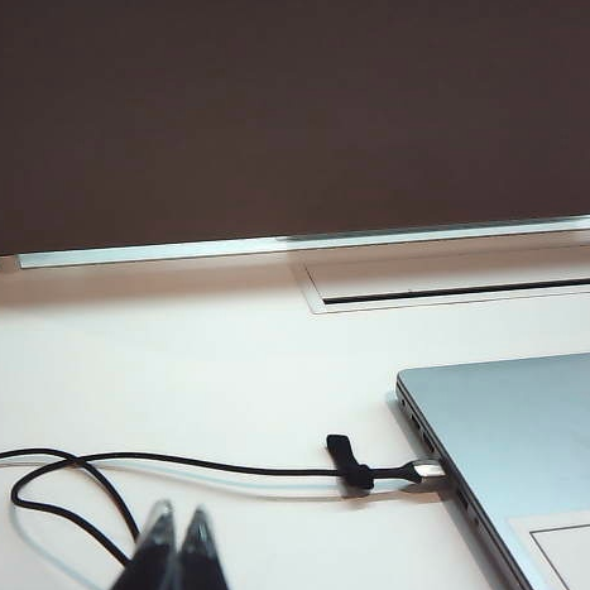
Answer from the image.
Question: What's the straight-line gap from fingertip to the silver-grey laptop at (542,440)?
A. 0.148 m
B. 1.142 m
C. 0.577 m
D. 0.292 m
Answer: D

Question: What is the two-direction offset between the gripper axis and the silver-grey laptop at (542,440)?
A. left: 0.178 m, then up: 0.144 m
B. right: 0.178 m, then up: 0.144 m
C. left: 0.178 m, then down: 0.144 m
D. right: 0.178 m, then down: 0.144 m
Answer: D

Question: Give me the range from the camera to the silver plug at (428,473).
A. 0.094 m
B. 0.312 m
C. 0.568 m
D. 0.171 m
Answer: B

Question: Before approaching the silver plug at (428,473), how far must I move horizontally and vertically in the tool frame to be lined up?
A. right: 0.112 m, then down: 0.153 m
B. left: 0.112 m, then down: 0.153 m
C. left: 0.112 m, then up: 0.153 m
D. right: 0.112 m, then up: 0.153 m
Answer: A

